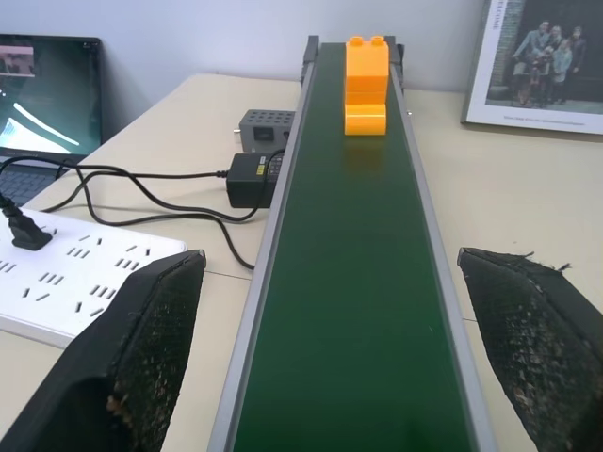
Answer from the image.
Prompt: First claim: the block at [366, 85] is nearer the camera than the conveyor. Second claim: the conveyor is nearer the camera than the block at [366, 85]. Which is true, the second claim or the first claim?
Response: the second claim

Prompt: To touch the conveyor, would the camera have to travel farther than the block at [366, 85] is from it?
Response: no

